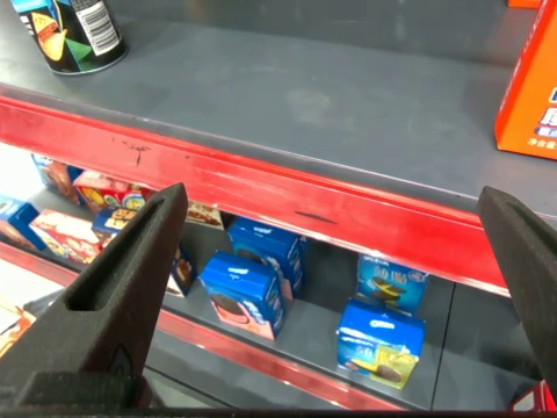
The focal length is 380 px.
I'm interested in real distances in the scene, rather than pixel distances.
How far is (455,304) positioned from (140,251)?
22.50 inches

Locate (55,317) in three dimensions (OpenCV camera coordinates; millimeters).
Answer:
(-42, 21, 76)

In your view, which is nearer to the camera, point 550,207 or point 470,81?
point 550,207

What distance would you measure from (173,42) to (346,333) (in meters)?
0.351

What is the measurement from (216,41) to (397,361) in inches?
15.51

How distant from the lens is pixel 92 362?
0.225 ft

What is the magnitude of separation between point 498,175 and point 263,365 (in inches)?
18.97

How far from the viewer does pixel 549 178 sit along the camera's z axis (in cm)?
19.4

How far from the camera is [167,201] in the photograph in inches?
4.36

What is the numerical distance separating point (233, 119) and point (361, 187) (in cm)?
10.4

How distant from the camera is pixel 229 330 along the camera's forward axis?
0.594m

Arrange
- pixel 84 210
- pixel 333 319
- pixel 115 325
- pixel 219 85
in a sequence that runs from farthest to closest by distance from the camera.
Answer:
1. pixel 84 210
2. pixel 333 319
3. pixel 219 85
4. pixel 115 325

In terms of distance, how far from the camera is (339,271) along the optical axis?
62.6cm

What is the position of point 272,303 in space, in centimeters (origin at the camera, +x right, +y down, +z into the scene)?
(-0.8, 13.1, 52.8)

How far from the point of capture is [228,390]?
83.5 cm

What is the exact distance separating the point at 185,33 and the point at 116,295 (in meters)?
0.339

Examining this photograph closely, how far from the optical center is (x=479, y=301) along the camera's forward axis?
0.555m

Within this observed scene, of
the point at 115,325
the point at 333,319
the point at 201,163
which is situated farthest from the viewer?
the point at 333,319

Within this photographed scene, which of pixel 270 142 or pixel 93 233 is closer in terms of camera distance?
pixel 270 142

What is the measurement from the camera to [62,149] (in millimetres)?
316

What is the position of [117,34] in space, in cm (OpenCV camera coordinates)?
(-13.4, -14.7, 32.9)

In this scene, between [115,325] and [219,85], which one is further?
[219,85]

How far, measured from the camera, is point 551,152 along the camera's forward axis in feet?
0.644
